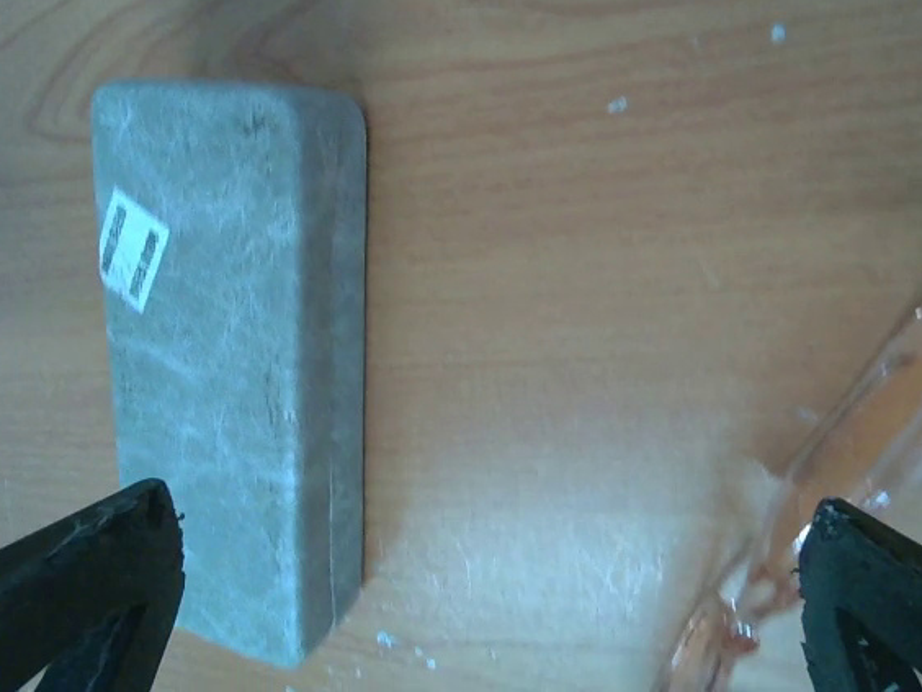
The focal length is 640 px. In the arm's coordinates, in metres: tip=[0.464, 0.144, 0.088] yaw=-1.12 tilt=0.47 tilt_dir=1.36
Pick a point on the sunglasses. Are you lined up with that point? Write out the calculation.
Sunglasses: pixel (878, 437)
Where the gripper would land: (604, 369)
Gap right in the picture ≈ 0.062 m
Gap up in the picture ≈ -0.010 m
Picture right, in the arm's axes = (cos(yaw), sin(yaw)) = (cos(-1.12), sin(-1.12)) = (0.436, -0.900)
Picture up, in the arm's axes = (-sin(yaw), cos(yaw)) = (0.900, 0.436)
Move = gap right × picture right + gap up × picture up = 0.062 × (0.436, -0.900) + (-0.010) × (0.900, 0.436) = (0.018, -0.060) m
New position = tip + move = (0.464, 0.144) + (0.018, -0.060) = (0.482, 0.084) m
Distance to move = √(0.018² + (-0.060)²) = 0.063 m
Lined up (within 0.02 m)? 0.063 ≥ 0.02, so no
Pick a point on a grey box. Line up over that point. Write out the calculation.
Grey box: pixel (232, 381)
Where the gripper would land: (604, 369)
Gap right in the picture ≈ -0.088 m
Gap up in the picture ≈ -0.002 m
Picture right, in the arm's axes = (cos(yaw), sin(yaw)) = (cos(-1.12), sin(-1.12)) = (0.436, -0.900)
Picture up, in the arm's axes = (-sin(yaw), cos(yaw)) = (0.900, 0.436)
Move = gap right × picture right + gap up × picture up = -0.088 × (0.436, -0.900) + (-0.002) × (0.900, 0.436) = (-0.040, 0.078) m
New position = tip + move = (0.464, 0.144) + (-0.040, 0.078) = (0.424, 0.222) m
Distance to move = √((-0.040)² + 0.078²) = 0.088 m
Already lined up (within 0.02 m)? 0.088 ≥ 0.02, so no
